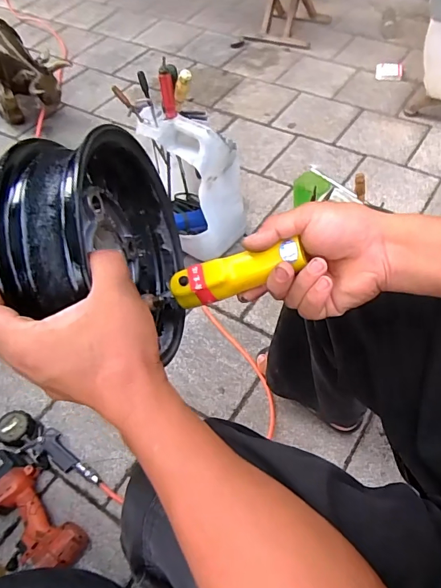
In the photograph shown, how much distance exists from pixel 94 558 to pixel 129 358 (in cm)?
63.7

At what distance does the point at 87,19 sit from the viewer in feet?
6.809

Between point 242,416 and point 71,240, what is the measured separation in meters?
0.614

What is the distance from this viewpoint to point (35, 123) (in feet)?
5.275

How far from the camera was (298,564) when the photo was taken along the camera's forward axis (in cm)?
22.3

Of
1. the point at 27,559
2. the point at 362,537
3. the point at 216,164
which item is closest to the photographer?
the point at 362,537

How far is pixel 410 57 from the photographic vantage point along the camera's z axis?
1.679 meters

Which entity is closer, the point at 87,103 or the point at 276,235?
the point at 276,235

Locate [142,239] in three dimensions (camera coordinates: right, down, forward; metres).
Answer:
(-0.088, -0.060, 0.494)

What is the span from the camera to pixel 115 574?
69.8cm

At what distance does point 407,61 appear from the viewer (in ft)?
5.472

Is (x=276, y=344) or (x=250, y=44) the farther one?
(x=250, y=44)

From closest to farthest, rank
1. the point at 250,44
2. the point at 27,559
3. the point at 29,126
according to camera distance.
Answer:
the point at 27,559, the point at 29,126, the point at 250,44

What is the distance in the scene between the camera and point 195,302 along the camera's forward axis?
438mm

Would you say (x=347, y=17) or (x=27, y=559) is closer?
(x=27, y=559)

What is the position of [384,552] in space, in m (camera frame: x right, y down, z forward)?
(0.118, 0.187, 0.273)

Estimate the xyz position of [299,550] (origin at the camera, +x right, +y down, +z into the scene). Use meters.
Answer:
(0.047, 0.152, 0.229)

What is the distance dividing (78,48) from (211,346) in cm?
164.3

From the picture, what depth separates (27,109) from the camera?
65.06 inches

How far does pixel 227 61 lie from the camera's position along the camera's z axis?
180.8 centimetres

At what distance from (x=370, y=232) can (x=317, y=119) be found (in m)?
1.318

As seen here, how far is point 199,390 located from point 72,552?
37.9 centimetres

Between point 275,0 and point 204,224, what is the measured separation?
1267 millimetres
